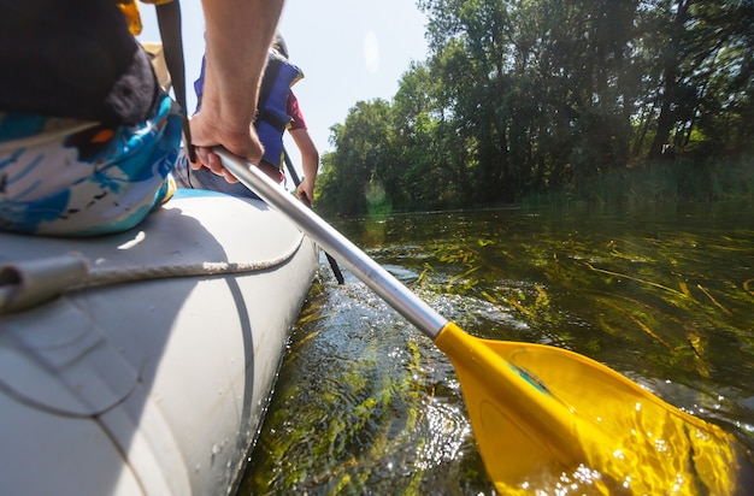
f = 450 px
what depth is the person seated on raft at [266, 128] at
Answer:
197.1 cm
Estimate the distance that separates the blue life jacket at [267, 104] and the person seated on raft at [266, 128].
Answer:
10.1 cm
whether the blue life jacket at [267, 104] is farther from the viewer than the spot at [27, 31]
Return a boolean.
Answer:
true
